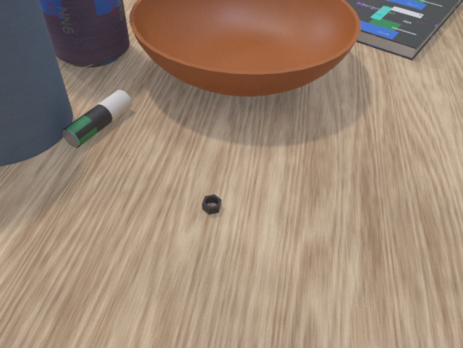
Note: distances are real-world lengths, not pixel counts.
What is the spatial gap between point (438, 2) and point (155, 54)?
30.3cm

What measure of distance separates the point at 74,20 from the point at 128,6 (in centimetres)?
12.9

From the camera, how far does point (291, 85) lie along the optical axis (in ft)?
0.868

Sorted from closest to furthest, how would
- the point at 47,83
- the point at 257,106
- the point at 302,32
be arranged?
the point at 47,83 < the point at 257,106 < the point at 302,32

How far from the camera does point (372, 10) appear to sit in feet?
1.275

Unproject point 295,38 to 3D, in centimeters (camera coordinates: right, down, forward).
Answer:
(5.4, -11.4, 35.0)

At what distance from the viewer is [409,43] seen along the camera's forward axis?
0.345 meters

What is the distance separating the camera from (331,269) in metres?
0.203

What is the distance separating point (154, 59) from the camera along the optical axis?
27.2 centimetres

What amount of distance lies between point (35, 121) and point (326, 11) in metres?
0.239

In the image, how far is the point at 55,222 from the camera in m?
0.219

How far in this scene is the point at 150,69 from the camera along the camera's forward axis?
32.8cm

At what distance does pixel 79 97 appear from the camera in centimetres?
29.8

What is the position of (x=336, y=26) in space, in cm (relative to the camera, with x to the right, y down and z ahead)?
(8.3, -11.6, 32.6)

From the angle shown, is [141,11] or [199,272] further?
[141,11]

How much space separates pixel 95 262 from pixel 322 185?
0.131 metres

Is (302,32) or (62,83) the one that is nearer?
(62,83)

